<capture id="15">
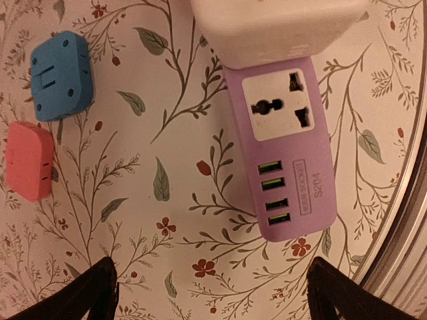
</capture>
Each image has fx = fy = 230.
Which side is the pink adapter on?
left
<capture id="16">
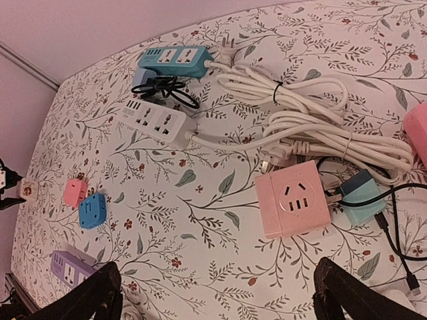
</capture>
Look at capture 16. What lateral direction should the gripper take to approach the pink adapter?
right
